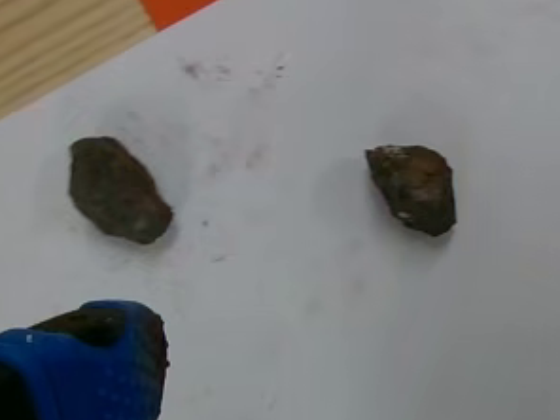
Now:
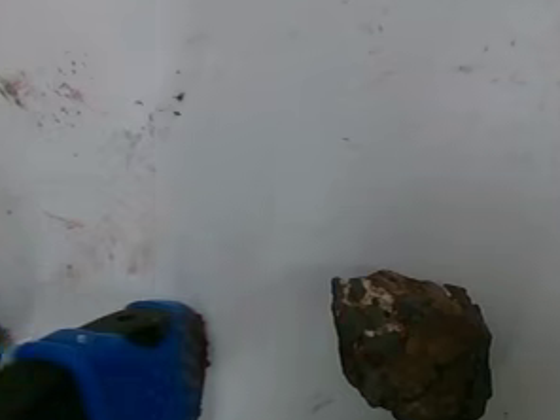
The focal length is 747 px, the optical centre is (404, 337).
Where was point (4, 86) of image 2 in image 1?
[188, 68]
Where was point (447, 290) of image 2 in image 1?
[427, 154]
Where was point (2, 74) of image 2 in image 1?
[187, 62]
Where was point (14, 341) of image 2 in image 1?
[174, 216]
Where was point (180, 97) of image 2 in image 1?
[281, 68]
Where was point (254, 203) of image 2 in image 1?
[318, 124]
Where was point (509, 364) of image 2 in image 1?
[465, 212]
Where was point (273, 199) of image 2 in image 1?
[328, 121]
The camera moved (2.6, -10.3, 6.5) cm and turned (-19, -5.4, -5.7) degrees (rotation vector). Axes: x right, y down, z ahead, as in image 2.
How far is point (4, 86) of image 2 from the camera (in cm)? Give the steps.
In image 1: (188, 68)
Lens distortion: small
Without the rotation = (188, 68) rotated by (19, 5.4, 5.7) degrees = (273, -274)
Disparity in y = -274 − 86 = -360 px
Pixels from centre = -274 − 337 = -611 px
Depth = (focal length × move down − pixels from centre × move ahead) ÷ disparity = (747 × (-10.3) − (-611) × 6.5) ÷ (-360) = (-7694.1 − (-3971.5)) ÷ (-360) = -3722.6 ÷ (-360) = 10.3 cm
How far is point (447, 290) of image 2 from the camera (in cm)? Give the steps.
In image 1: (427, 154)
Lens distortion: small
Without the rotation = (427, 154) rotated by (19, 5.4, 5.7) degrees = (543, -139)
Disparity in y = -139 − 290 = -429 px
Pixels from centre = -139 − 337 = -476 px
Depth = (focal length × move down − pixels from centre × move ahead) ÷ disparity = (747 × (-10.3) − (-476) × 6.5) ÷ (-429) = (-7694.1 − (-3094)) ÷ (-429) = -4600.1 ÷ (-429) = 10.7 cm
